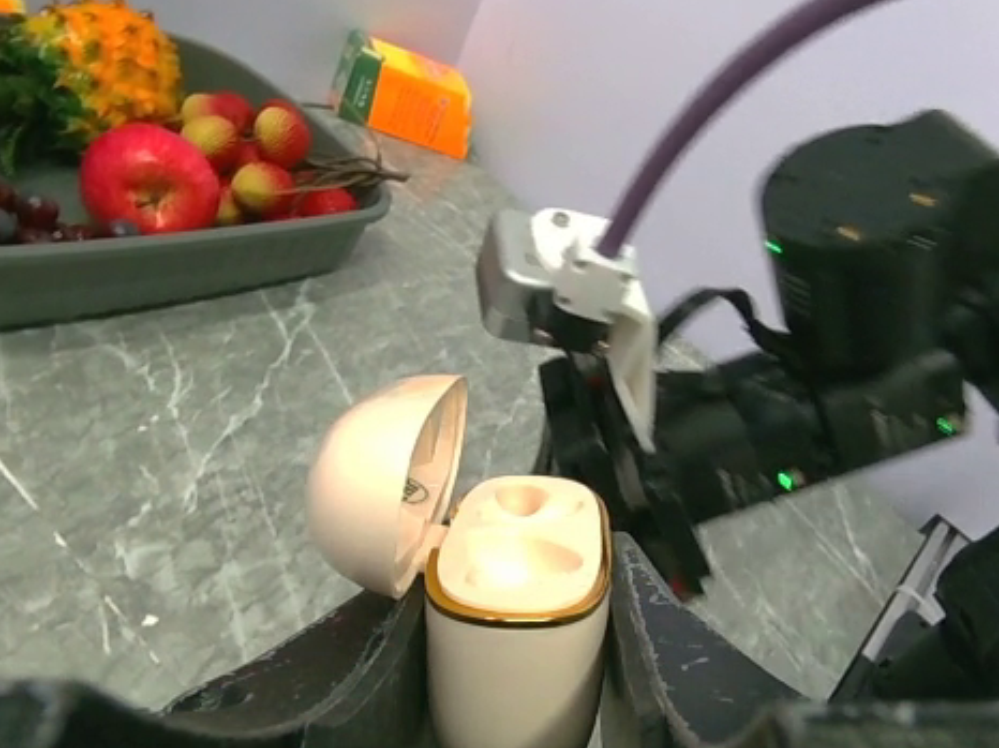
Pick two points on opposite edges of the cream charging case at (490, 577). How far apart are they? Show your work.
Real size ≈ 5.1 cm
Edges: (380, 392), (588, 740)
Size in pixels = √((588 - 380)² + (740 - 392)²) = 405 px
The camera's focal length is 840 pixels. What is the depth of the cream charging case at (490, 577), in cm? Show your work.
Distance from the camera = focal length · real size / size in pixels = 840 · 5.1 / 405 = 10.6 cm
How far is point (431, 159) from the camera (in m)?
0.872
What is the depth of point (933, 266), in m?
0.238
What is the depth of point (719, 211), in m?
0.818
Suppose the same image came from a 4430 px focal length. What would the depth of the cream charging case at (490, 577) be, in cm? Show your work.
Distance from the camera = focal length · real size / size in pixels = 4430 · 5.1 / 405 = 55.8 cm
